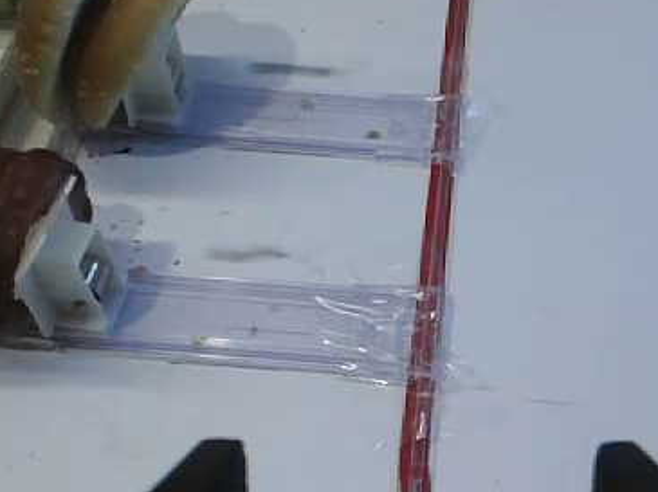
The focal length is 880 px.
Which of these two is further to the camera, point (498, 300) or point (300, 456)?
point (498, 300)

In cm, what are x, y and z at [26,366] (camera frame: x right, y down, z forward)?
(-10.9, 4.4, 33.5)

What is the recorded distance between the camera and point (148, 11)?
1.106 ft

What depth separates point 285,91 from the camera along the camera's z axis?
1.368ft

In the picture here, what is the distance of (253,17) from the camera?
0.451m

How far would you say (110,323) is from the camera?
1.107 feet

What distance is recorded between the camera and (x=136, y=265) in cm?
36.0

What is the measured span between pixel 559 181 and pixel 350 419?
14.2cm

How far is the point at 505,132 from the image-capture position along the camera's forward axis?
393 mm

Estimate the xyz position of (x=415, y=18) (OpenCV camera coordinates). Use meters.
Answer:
(0.044, -0.114, 0.444)

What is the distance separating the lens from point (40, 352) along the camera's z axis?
338 millimetres

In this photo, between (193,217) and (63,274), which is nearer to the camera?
(63,274)

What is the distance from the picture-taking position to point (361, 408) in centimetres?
31.4

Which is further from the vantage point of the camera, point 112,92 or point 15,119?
point 15,119

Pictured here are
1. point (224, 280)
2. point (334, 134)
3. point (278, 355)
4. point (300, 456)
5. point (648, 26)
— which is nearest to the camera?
point (300, 456)

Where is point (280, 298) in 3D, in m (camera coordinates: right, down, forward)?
(-0.019, 0.020, 0.345)

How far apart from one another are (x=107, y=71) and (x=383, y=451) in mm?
175

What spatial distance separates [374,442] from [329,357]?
38 mm

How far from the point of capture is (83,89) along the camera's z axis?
35.2 cm

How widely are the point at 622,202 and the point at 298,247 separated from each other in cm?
13.8

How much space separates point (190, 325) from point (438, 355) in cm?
9.5

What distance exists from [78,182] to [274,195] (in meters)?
0.084

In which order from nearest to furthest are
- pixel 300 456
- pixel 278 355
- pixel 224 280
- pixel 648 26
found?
pixel 300 456 → pixel 278 355 → pixel 224 280 → pixel 648 26
